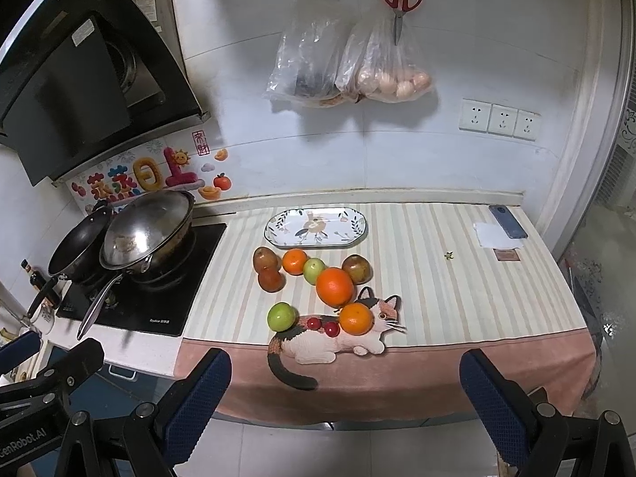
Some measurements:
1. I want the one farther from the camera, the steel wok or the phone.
The phone is further.
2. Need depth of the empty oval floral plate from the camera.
Maybe 75.9 cm.
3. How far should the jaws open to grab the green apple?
I'd put it at 6.6 cm.
